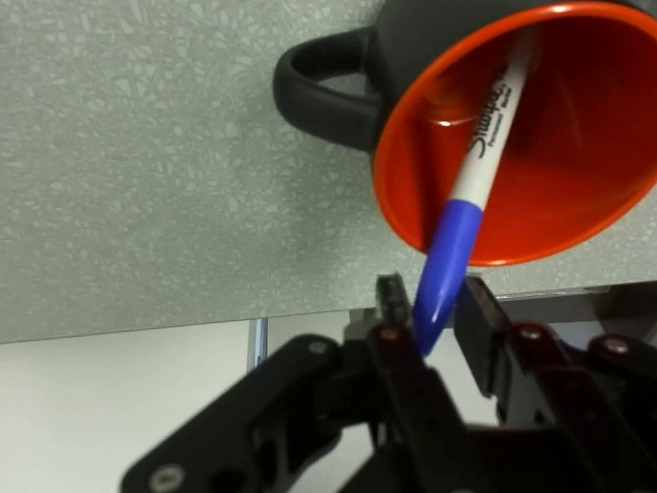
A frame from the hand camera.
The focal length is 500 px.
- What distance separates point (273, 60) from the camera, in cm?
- 20.6 cm
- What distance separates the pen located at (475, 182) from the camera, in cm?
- 15.7 cm
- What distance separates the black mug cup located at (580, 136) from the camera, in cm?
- 17.1 cm
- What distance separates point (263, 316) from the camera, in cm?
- 32.6 cm
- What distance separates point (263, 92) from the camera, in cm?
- 21.7 cm
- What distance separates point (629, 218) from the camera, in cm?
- 27.6 cm
